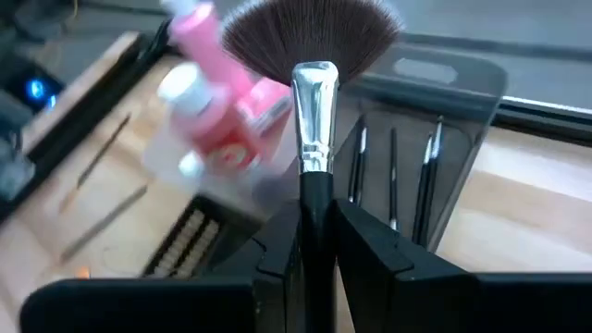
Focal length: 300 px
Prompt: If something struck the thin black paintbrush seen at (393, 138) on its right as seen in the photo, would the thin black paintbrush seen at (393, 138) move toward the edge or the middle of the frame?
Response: The middle

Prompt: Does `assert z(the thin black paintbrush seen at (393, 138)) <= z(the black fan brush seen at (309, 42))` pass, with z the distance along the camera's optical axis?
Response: No

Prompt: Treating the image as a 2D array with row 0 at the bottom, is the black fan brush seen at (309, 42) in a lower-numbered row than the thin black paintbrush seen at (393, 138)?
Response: No

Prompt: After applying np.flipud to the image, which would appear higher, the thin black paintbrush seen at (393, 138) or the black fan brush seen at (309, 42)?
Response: The thin black paintbrush

